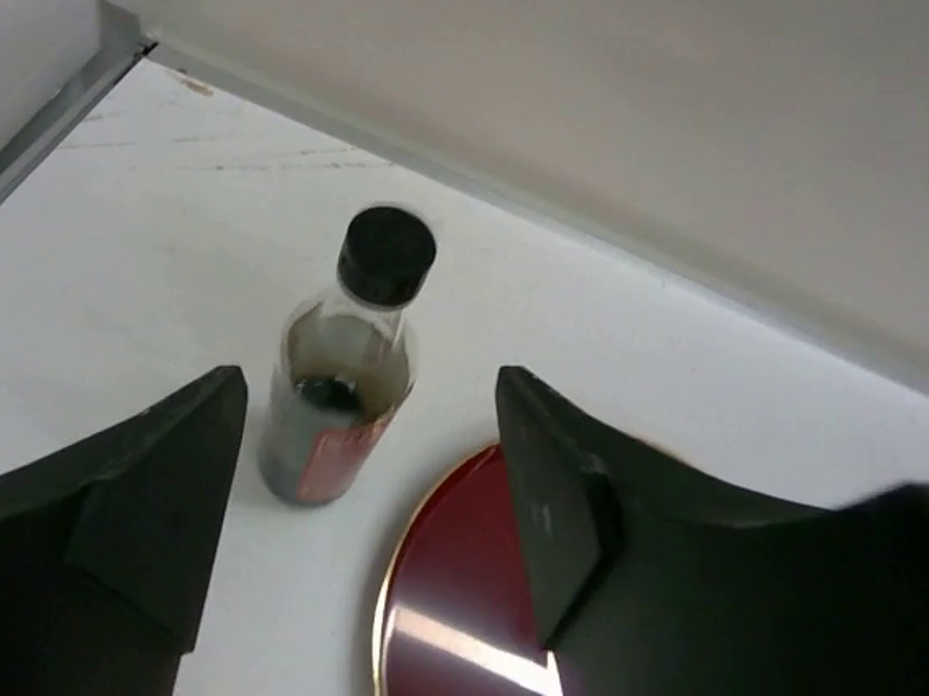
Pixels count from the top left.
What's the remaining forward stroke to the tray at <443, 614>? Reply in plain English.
Only counting the approach direction, the tray at <443, 614> is forward of the fingertip plane by 2.3 cm.
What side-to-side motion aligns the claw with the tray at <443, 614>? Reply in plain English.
Laterally, the tray at <443, 614> lies away from the gripper tips by 3.8 cm right.
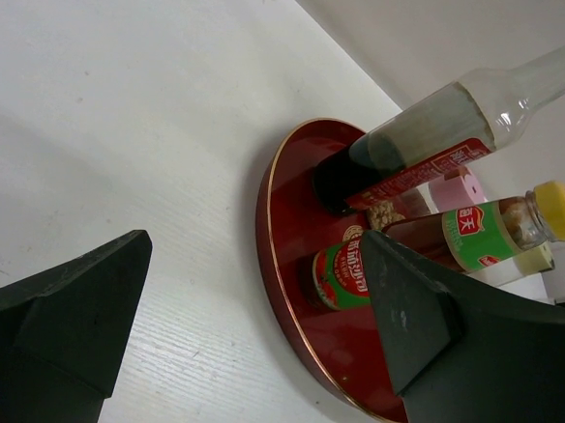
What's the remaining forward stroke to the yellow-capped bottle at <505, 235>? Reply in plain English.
Only counting the approach direction, the yellow-capped bottle at <505, 235> is forward of the fingertip plane by 3.7 cm.
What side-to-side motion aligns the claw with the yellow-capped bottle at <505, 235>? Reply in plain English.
Laterally, the yellow-capped bottle at <505, 235> lies away from the gripper tips by 14.2 cm right.
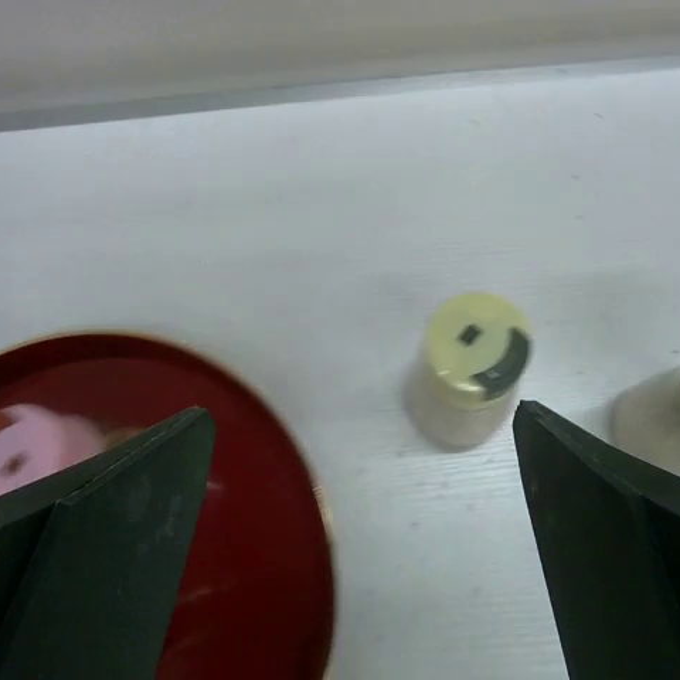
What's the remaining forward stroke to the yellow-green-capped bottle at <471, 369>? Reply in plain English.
Only counting the approach direction, the yellow-green-capped bottle at <471, 369> is forward of the fingertip plane by 6.5 cm.
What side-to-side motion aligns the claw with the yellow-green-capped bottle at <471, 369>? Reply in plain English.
Laterally, the yellow-green-capped bottle at <471, 369> lies away from the gripper tips by 4.4 cm right.
